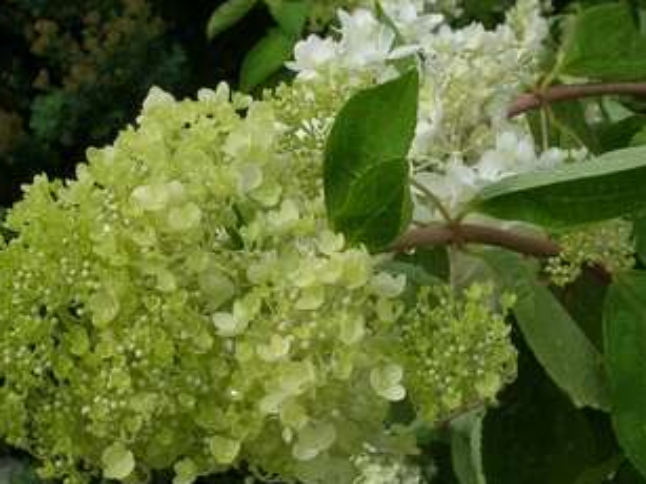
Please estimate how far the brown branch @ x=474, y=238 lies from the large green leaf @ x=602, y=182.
roughly 8.7 cm
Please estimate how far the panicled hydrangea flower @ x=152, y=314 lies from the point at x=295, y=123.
roughly 12.4 cm
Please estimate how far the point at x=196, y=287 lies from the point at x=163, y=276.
roughly 2.1 cm
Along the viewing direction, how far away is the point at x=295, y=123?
Around 88.2 cm.
